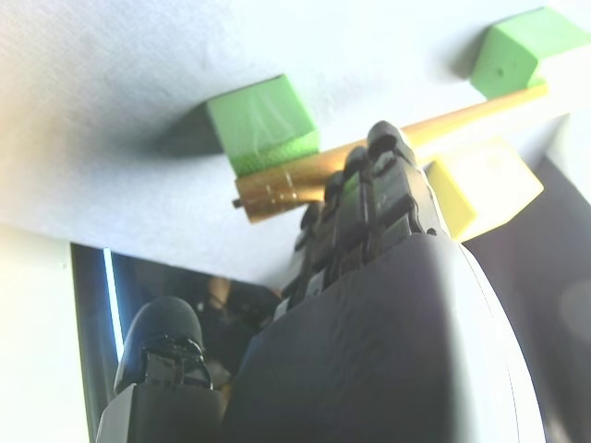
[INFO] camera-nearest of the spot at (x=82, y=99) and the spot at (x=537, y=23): spot at (x=82, y=99)
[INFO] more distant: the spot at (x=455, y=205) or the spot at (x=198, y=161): spot at (x=455, y=205)
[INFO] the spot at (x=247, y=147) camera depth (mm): 187
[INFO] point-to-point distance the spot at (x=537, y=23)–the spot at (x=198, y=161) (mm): 306
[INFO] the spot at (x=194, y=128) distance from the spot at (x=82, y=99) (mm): 67
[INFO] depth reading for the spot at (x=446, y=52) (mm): 260
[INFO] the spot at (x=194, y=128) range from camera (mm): 220
